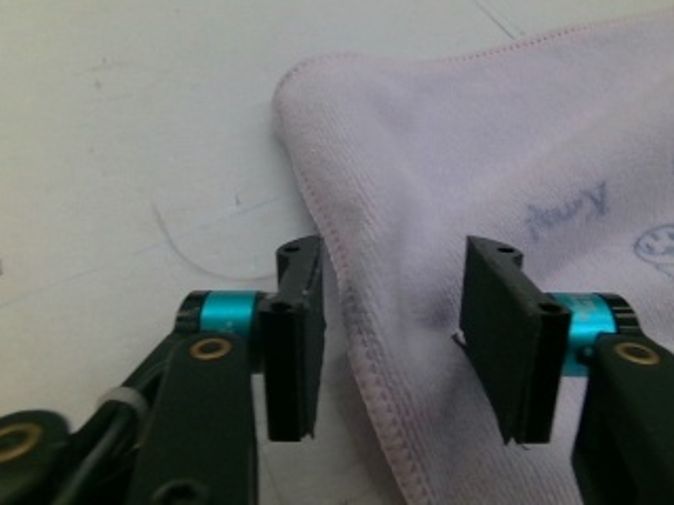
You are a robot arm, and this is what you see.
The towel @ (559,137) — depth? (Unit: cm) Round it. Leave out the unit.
15

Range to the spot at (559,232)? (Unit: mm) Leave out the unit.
118

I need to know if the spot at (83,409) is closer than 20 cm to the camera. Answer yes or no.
yes

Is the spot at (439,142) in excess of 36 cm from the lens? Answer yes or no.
no

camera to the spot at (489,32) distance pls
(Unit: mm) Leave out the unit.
177

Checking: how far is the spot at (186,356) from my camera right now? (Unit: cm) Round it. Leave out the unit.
7

